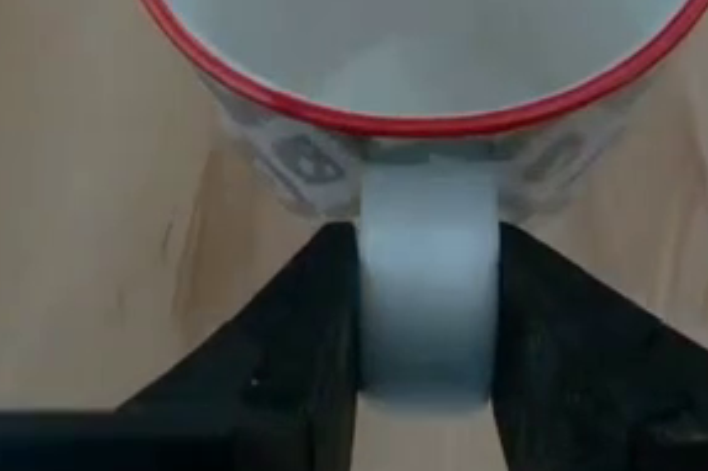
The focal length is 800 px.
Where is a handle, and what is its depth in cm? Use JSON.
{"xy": [430, 203], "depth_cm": 9.6}
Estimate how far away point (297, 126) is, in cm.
10.0
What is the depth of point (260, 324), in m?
0.075
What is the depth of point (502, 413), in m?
0.092
